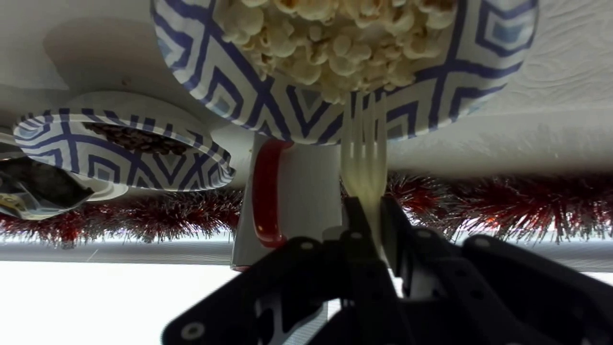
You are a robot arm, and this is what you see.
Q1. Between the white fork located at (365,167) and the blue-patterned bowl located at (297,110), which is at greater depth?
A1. The blue-patterned bowl

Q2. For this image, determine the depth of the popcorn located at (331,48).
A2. 6.8 in

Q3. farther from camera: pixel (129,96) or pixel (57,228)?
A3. Pixel (57,228)

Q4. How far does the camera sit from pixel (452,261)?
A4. 4.0 in

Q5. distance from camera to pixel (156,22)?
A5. 5.0 in

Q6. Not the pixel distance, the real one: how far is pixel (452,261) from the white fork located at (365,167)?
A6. 3.1 in

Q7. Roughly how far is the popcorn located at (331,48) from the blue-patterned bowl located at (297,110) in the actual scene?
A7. 1.8 in

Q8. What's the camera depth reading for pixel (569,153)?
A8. 12.0 in

